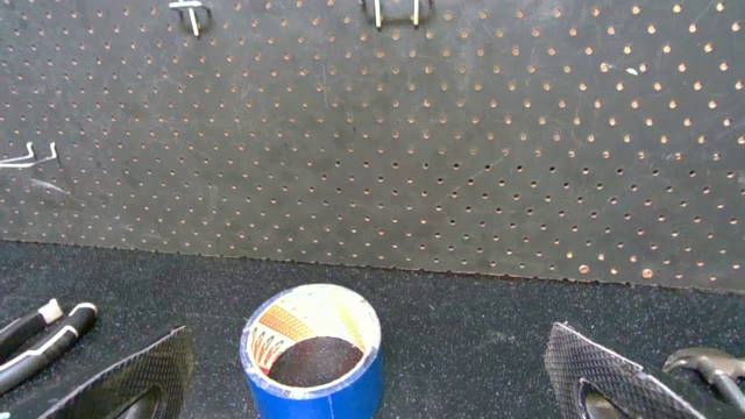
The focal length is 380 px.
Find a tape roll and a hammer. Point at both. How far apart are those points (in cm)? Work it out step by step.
Tape roll: at (314, 312), depth ≈ 27.9 cm
Hammer: at (719, 367), depth ≈ 23.6 cm
Gap across the image ≈ 25.9 cm
Depth gap = 27.9 - 23.6 = 4.3 cm
Straight-line distance = √(gap across the image² + depth gap²) = √(25.9² + 4.3²) = 26.3 cm
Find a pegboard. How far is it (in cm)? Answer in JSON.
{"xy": [503, 140], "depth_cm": 30.1}
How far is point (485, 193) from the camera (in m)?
0.32
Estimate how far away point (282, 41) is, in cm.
30.5
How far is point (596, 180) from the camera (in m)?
0.30
